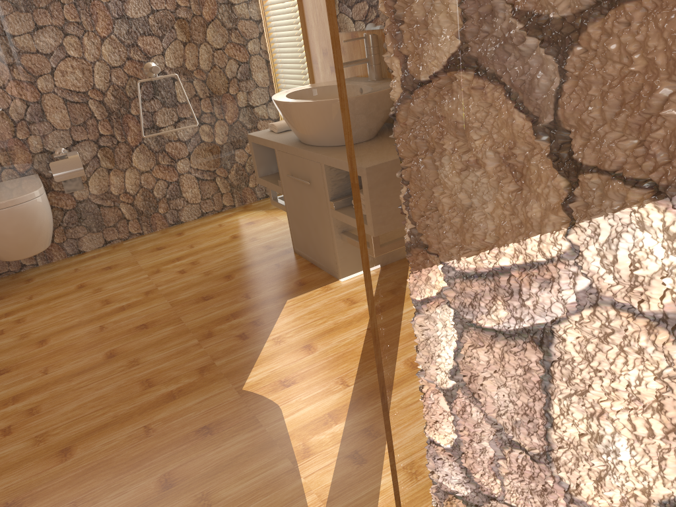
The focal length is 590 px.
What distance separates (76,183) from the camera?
10.3 feet

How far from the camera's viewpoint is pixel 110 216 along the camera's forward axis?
340 cm

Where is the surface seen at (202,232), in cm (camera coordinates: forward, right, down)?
(345, -80, -13)

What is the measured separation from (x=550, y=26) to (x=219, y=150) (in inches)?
135

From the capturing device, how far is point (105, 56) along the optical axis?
3.16 m

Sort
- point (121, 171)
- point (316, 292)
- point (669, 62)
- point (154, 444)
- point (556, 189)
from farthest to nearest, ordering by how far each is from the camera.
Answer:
point (121, 171) > point (316, 292) > point (154, 444) > point (556, 189) > point (669, 62)

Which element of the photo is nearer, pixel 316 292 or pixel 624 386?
pixel 624 386

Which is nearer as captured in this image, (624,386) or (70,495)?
(624,386)

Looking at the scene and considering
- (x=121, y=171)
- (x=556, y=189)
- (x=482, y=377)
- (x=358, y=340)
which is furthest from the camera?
(x=121, y=171)

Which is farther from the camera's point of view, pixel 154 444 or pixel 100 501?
pixel 154 444

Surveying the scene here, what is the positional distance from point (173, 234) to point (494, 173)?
325cm

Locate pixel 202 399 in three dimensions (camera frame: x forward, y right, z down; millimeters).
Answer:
(1908, -442, 477)

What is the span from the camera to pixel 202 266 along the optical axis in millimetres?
2964

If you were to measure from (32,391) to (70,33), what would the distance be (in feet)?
6.30

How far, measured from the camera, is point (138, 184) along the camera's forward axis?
343 centimetres

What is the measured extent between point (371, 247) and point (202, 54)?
3129mm

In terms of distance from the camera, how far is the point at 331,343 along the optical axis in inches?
83.1

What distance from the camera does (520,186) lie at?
1.33 feet

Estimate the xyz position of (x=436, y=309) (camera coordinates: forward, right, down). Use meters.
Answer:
(0.55, 0.09, 0.05)

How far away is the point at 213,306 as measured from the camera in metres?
2.52

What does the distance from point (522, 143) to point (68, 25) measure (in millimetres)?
3245

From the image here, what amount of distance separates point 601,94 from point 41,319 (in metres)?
2.79

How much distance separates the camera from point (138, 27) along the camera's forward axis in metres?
3.20
